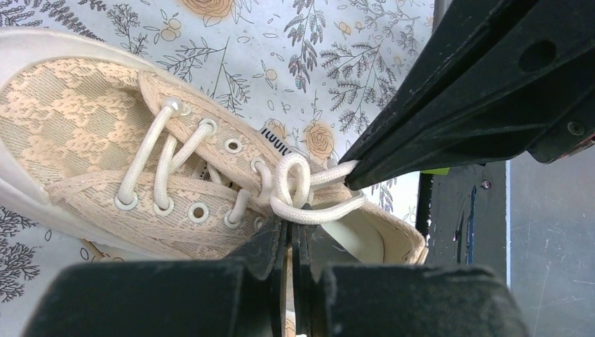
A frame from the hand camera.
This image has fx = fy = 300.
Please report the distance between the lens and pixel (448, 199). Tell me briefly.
About 0.305 m.
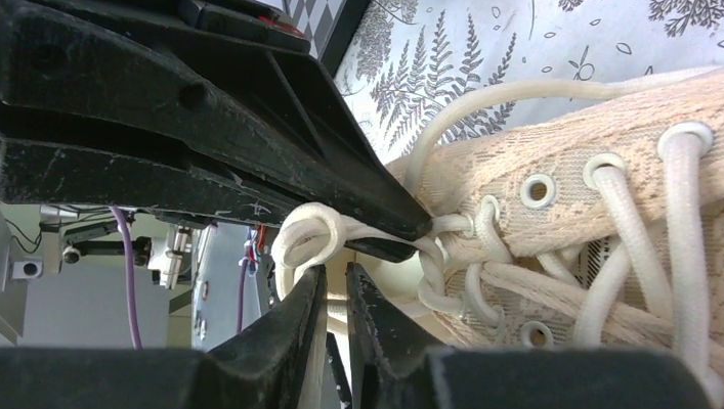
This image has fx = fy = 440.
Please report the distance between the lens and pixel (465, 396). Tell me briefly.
About 0.035 m.
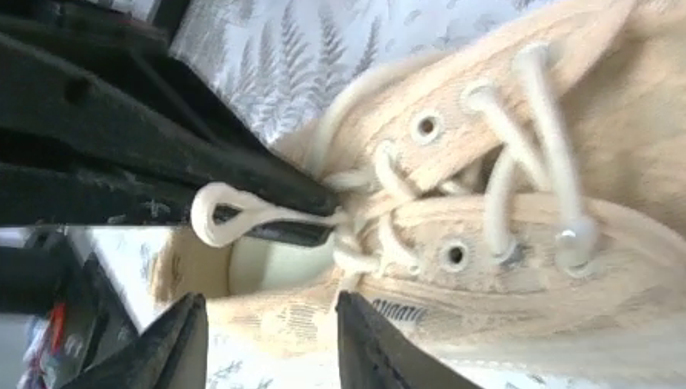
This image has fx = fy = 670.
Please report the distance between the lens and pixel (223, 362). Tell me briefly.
About 0.345 m.
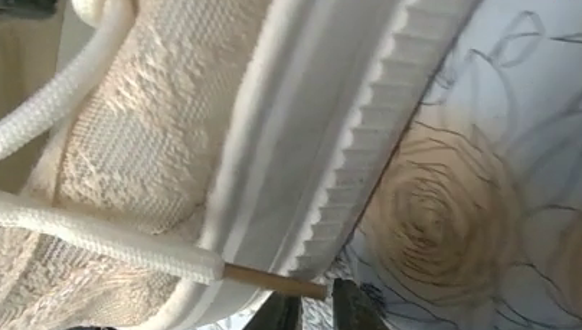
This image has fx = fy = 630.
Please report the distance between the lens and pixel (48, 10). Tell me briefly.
About 0.107 m.
